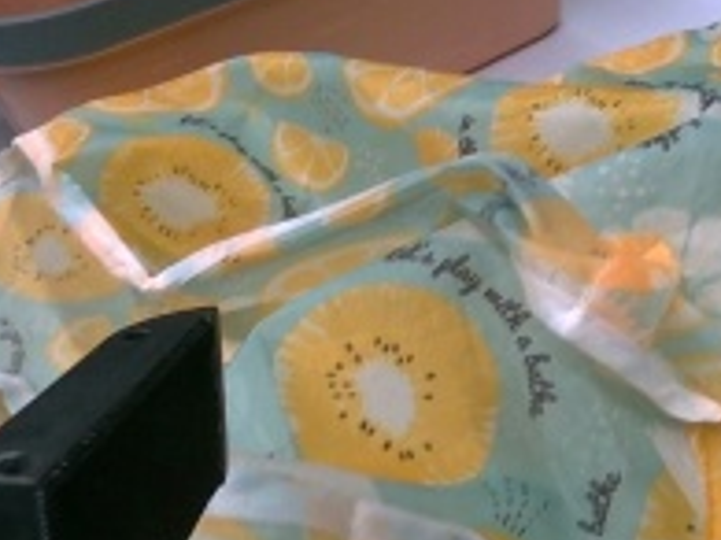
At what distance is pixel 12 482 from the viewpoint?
0.064 meters

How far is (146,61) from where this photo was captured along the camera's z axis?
0.285 metres

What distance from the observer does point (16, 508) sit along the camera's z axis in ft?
0.211

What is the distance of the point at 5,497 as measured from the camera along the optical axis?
0.064 metres

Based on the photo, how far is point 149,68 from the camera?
0.287 meters

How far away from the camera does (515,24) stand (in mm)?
376

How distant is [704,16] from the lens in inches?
15.03
